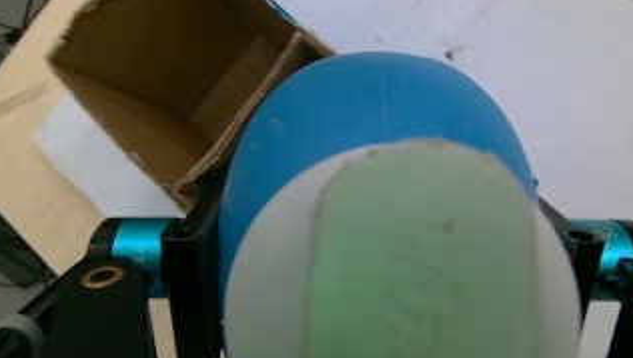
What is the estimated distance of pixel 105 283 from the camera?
0.07 meters

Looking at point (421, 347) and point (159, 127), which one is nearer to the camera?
point (421, 347)

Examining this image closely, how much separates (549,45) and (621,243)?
29.7cm

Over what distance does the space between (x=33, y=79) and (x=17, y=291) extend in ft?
3.72

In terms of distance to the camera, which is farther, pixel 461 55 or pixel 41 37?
pixel 41 37

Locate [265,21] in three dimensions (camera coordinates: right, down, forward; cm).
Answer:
(-3.2, -10.0, 27.7)

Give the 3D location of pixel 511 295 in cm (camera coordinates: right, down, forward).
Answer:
(2.7, 1.6, 6.0)

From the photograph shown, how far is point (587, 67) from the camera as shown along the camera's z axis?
328mm

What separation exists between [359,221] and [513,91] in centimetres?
32.1

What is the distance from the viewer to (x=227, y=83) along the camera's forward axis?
37.6 cm

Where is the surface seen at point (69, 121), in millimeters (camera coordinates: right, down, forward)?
(-240, -56, 425)

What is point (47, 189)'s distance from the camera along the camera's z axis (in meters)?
0.44

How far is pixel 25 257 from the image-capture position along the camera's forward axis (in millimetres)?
1271

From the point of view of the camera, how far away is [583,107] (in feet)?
1.07

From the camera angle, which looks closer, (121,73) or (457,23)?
(121,73)

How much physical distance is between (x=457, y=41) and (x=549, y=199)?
0.14 metres

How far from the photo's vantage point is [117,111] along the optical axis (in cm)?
24.7

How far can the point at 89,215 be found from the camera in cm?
42.7

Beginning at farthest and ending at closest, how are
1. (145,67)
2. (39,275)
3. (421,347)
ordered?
(39,275) > (145,67) > (421,347)

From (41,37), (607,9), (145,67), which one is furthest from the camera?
(41,37)

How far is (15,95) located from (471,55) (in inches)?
17.48

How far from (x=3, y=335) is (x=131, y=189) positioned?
0.36 m

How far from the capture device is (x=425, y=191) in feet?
0.20
